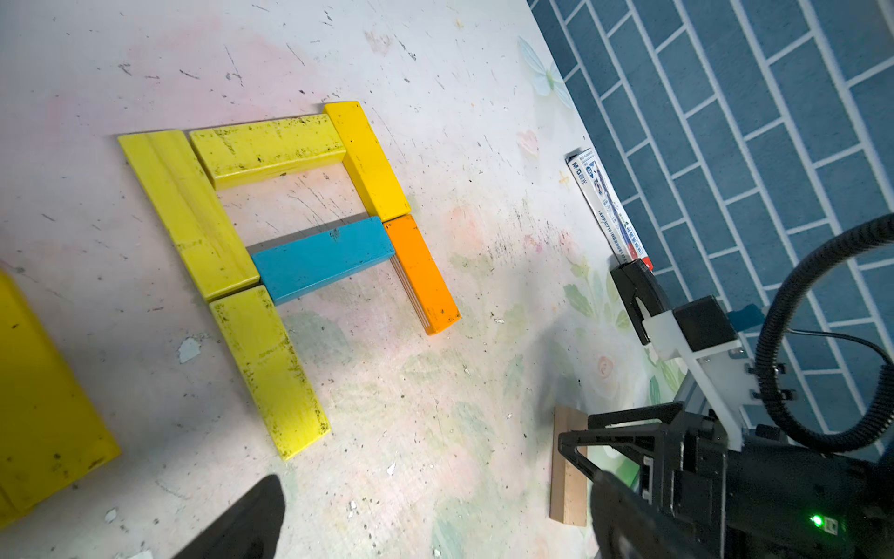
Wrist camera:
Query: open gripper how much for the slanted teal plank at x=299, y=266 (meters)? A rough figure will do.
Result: 0.03 m
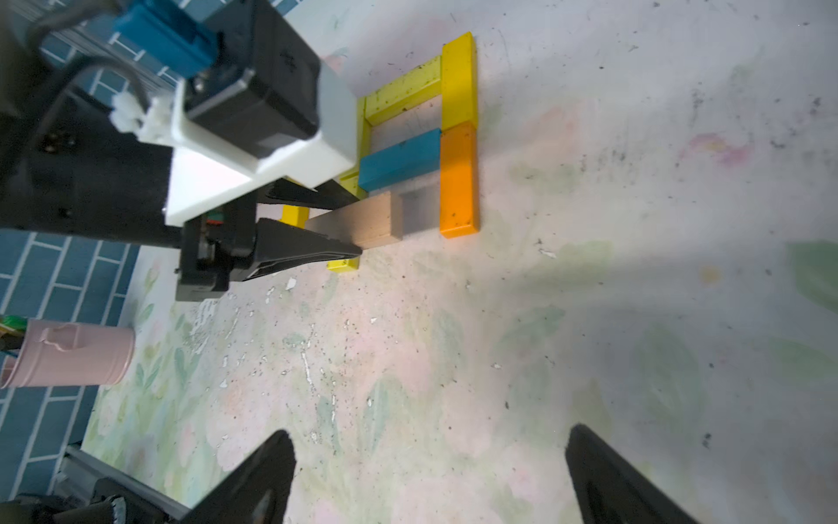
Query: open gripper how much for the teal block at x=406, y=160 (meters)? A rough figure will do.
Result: 0.03 m
